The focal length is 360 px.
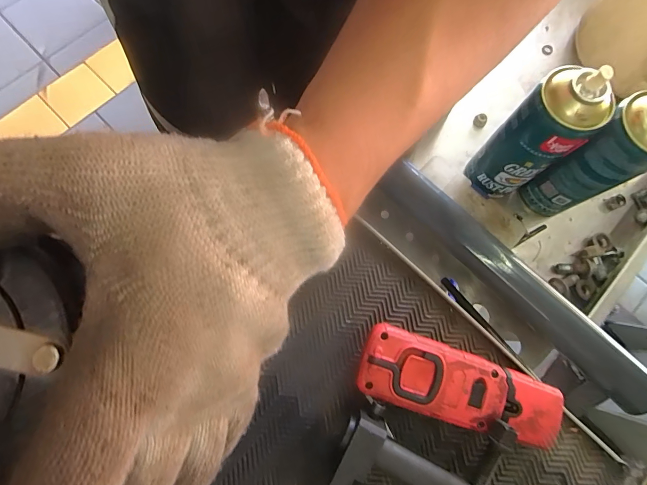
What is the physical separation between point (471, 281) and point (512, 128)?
0.17 meters

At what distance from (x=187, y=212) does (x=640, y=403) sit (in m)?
0.43

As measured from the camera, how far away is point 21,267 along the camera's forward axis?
12.1cm

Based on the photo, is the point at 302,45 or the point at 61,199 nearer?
the point at 61,199

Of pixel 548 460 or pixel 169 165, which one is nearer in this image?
pixel 169 165

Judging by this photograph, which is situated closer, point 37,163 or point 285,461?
point 37,163

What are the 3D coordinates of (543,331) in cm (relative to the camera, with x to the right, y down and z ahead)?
(21.5, 8.7, 35.0)

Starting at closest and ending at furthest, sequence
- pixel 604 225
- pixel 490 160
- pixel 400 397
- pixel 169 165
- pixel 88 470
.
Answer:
1. pixel 88 470
2. pixel 169 165
3. pixel 400 397
4. pixel 490 160
5. pixel 604 225

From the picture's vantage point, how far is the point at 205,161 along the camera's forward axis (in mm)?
122

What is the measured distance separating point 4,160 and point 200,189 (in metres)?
0.05

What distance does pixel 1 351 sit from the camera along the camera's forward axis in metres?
0.11

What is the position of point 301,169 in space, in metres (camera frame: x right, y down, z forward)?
(-0.008, -0.026, 0.129)

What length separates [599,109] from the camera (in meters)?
0.30

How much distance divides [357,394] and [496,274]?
17.9 centimetres

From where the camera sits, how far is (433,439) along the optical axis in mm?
297

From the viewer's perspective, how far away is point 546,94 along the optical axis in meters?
0.30

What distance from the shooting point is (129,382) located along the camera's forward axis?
0.340ft

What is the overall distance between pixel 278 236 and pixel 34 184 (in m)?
0.07

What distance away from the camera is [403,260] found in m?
0.33

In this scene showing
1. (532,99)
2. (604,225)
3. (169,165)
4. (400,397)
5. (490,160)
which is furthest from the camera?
(604,225)

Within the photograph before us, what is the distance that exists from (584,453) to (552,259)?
0.21m

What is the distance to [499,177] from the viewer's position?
394mm

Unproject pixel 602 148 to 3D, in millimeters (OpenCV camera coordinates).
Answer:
(250, -84, 321)
